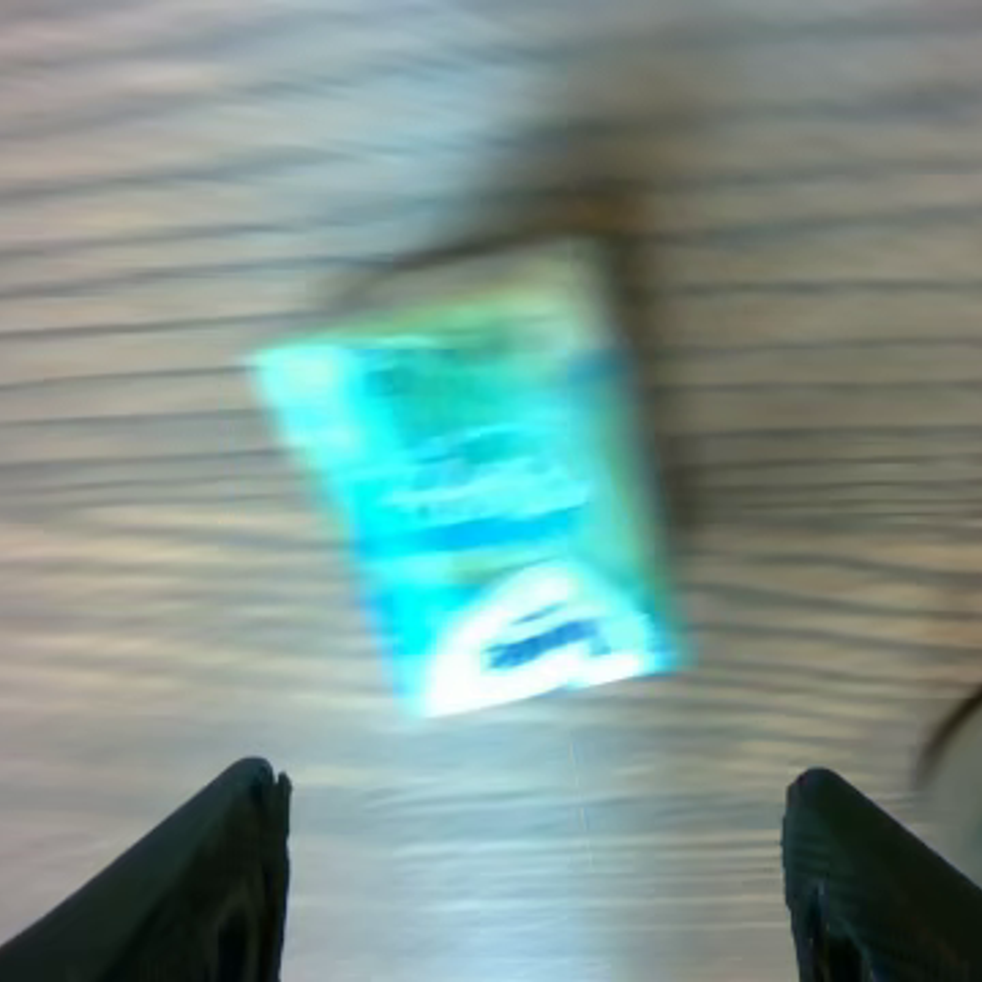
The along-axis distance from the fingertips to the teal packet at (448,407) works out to 2.2 inches.
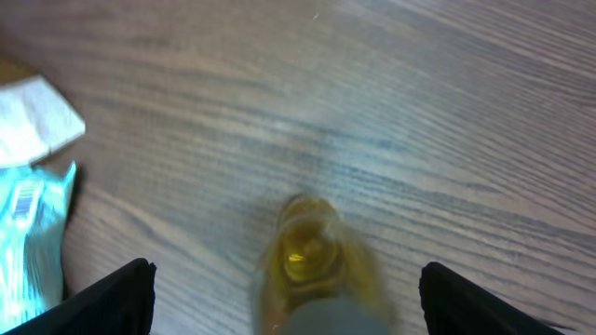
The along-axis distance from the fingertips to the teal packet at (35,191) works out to 3.7 inches.
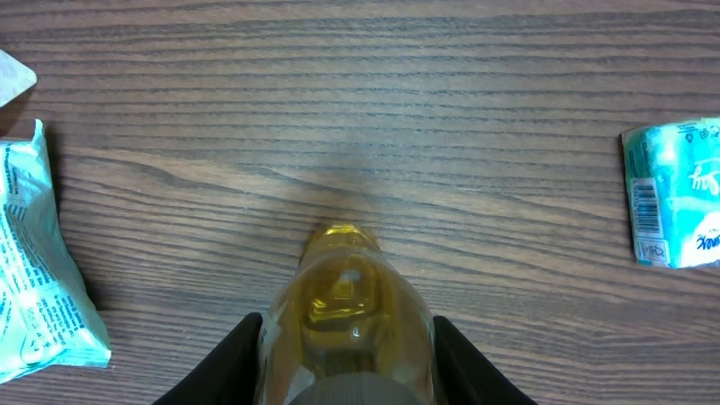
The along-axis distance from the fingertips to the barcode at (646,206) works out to 4.1 inches.
